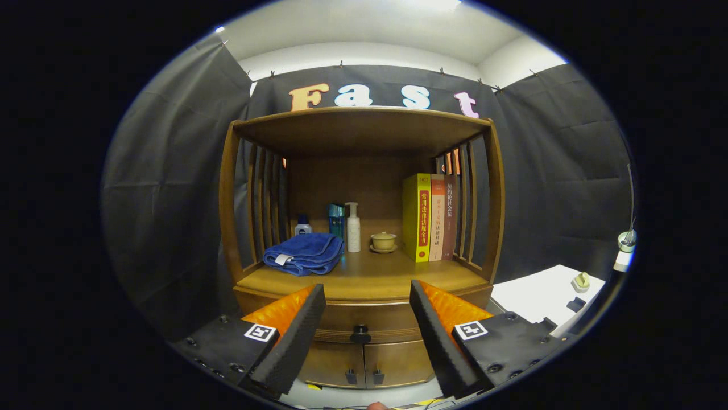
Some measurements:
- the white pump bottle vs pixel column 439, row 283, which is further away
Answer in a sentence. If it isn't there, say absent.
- The white pump bottle is further away.
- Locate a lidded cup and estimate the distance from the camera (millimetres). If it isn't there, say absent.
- column 383, row 241, 626 millimeters
